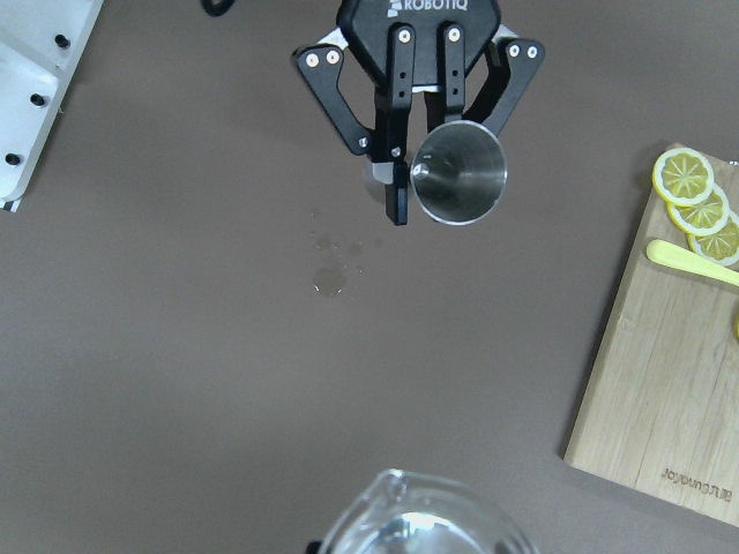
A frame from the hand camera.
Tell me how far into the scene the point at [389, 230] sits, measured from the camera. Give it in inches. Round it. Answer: 20
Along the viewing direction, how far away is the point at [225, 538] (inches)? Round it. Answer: 19
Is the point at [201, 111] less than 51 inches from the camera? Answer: yes
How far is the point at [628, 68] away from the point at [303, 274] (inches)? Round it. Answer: 15
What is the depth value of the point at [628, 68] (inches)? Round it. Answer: 21
